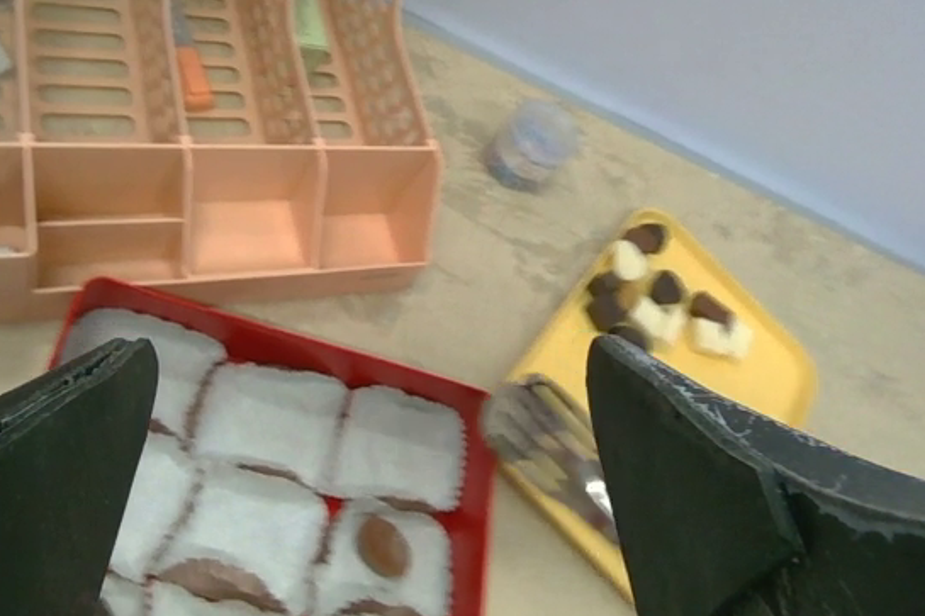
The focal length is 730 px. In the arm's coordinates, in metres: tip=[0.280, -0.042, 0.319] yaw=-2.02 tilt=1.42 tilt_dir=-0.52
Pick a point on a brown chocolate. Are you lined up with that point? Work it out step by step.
Brown chocolate: pixel (382, 547)
Going straight down, the gripper lands at: (148, 559)
Error right in the picture ≈ 0.126 m
Error up in the picture ≈ 0.015 m
Picture right, in the arm's axes = (cos(yaw), sin(yaw)) = (cos(-2.02), sin(-2.02)) = (-0.434, -0.901)
Picture up, in the arm's axes = (-sin(yaw), cos(yaw)) = (0.901, -0.434)
Move = error right × picture right + error up × picture up = 0.126 × (-0.434, -0.901) + 0.015 × (0.901, -0.434) = (-0.041, -0.120) m
New position = tip + move = (0.280, -0.042) + (-0.041, -0.120) = (0.239, -0.162) m
Length of the move = √((-0.041)² + (-0.120)²) = 0.127 m
Lined up (within 0.02 m)? 0.127 ≥ 0.02, so no
